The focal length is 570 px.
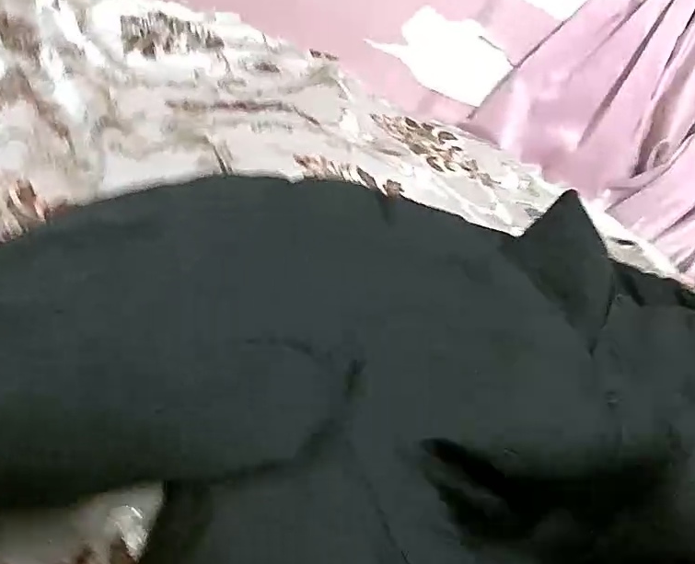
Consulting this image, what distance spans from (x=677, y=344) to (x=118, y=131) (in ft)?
1.805

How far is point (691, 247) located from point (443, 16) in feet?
2.308

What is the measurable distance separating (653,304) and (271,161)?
1.126 feet

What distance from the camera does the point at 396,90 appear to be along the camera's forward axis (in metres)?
1.120

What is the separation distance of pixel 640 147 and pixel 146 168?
100.1 centimetres

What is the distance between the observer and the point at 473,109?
1113mm

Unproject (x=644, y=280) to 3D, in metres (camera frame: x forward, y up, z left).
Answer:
(0.486, 0.016, -0.276)

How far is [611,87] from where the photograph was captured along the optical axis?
99.2 cm

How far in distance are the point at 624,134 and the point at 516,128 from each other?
0.217m

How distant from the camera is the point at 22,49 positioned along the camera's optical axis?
0.689 metres

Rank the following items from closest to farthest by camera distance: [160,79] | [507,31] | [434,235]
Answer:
1. [434,235]
2. [160,79]
3. [507,31]

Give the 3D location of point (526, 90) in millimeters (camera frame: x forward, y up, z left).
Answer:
(1058, 400, -340)

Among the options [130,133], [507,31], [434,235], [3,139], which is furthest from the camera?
[507,31]

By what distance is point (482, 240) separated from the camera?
38.4 cm

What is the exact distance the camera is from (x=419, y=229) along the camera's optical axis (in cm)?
34.4

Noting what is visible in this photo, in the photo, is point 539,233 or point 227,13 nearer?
point 539,233

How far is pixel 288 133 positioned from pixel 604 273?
0.296 m

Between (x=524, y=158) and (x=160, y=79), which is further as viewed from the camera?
(x=524, y=158)

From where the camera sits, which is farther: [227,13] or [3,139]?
[227,13]

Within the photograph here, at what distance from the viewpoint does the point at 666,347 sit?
1.381ft

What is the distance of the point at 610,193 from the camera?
43.03 inches

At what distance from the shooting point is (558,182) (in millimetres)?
1106

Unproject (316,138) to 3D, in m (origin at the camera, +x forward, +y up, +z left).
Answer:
(0.527, 0.138, 0.030)
